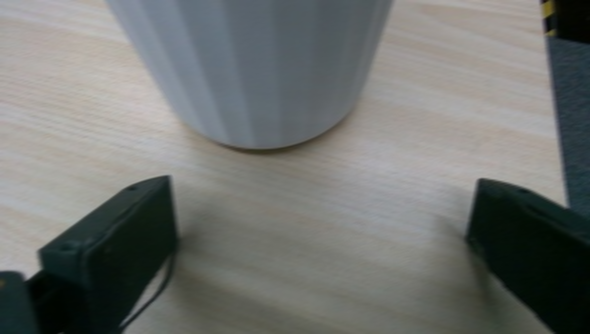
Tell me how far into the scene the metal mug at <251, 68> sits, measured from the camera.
About 7.3 cm.

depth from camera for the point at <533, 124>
About 12.0 cm.

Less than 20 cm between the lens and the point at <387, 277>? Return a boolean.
True

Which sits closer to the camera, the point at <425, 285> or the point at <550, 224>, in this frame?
The point at <550, 224>.

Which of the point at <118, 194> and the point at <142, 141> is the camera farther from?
The point at <142, 141>.

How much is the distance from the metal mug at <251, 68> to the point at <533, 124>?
About 11.6 cm.

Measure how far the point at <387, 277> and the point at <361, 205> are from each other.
About 2.5 cm.

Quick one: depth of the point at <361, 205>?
About 10.5 cm.

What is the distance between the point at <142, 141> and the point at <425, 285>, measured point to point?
About 11.2 cm.

